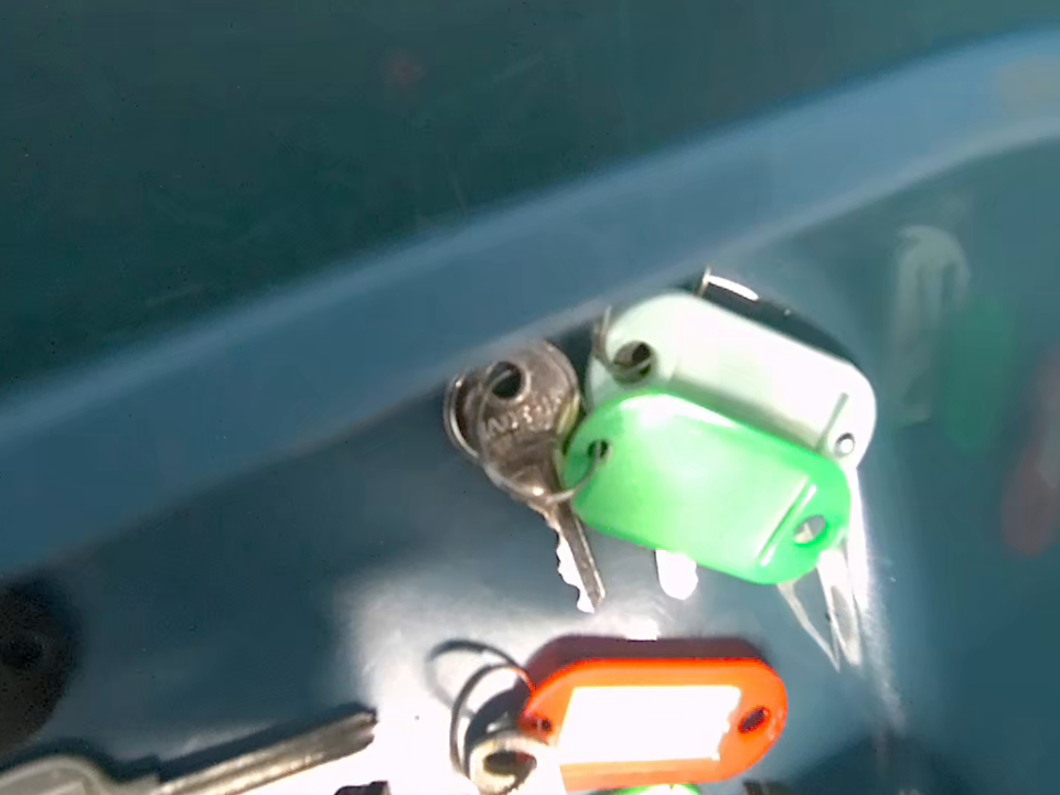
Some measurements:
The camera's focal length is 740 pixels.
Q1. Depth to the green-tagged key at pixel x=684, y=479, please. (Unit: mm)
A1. Around 107 millimetres

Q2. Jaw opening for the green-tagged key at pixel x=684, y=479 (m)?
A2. Around 0.020 metres

